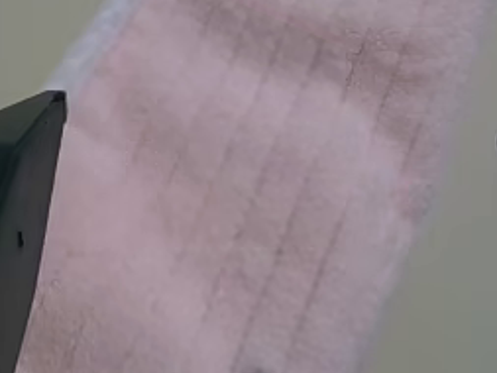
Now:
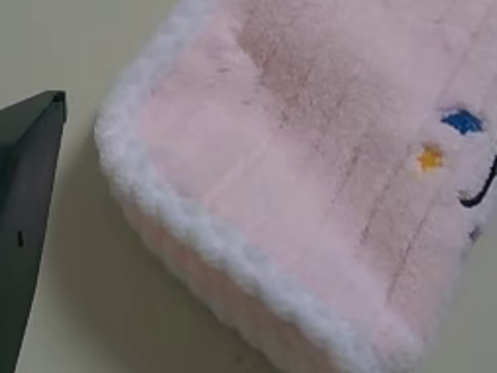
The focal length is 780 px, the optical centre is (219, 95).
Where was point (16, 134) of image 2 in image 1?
on the gripper
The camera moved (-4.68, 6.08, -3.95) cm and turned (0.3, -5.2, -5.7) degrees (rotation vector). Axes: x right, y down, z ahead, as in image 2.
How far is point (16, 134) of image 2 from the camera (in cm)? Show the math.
In image 1: it moves with the camera, so can't triangulate
Estimated depth: about 10.4 cm
